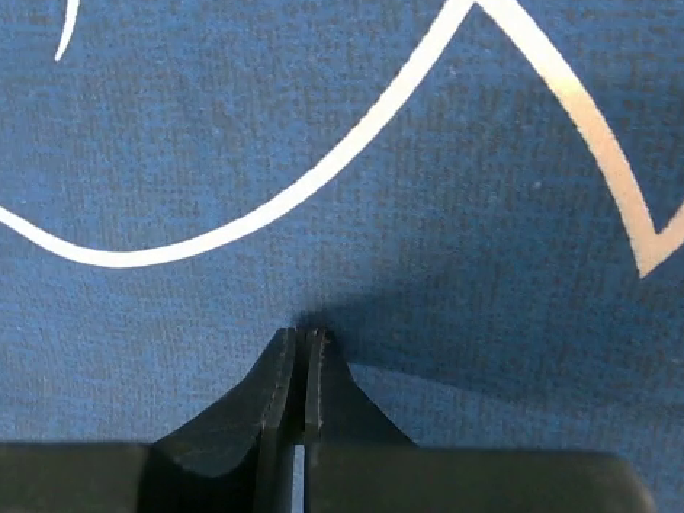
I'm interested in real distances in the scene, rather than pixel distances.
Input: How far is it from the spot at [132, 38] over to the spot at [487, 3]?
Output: 7.7 centimetres
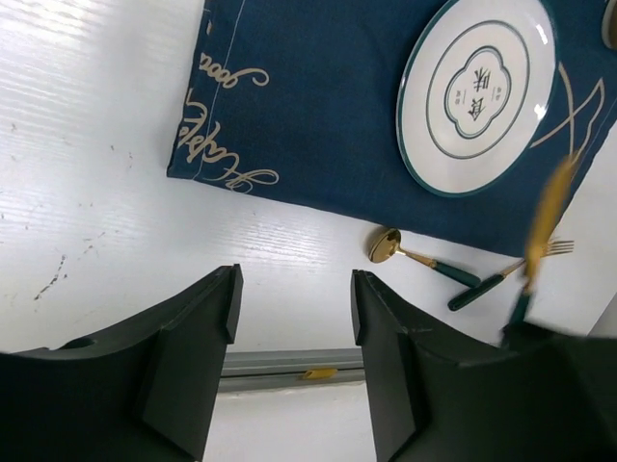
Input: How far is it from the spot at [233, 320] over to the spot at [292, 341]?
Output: 25.1 centimetres
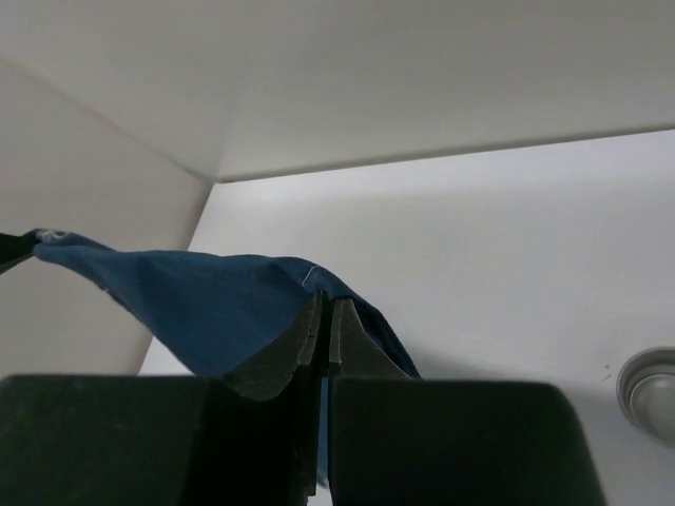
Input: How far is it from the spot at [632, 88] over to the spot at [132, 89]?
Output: 70.7 centimetres
